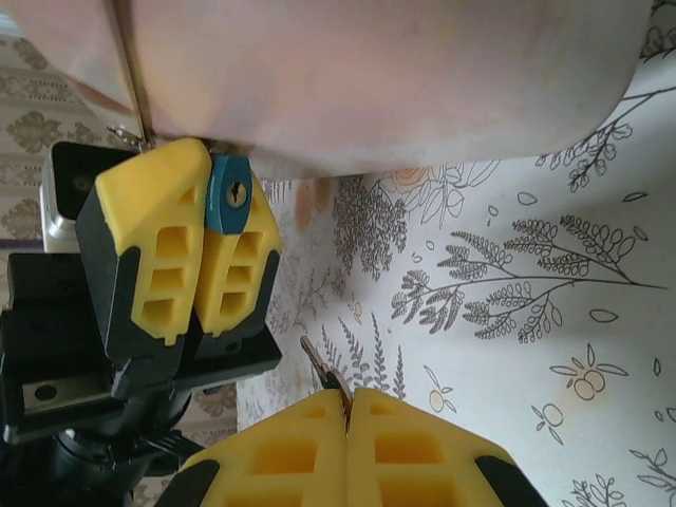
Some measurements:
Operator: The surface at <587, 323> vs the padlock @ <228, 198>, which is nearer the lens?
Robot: The surface at <587, 323>.
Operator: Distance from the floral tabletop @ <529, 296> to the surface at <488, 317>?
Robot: 0.018 m.
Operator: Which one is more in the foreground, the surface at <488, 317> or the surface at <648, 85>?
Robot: The surface at <648, 85>.
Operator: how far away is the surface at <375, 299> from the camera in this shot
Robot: 0.199 m.
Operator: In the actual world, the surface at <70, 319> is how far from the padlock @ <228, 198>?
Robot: 0.082 m.
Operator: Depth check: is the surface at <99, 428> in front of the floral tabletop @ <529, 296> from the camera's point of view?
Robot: No.
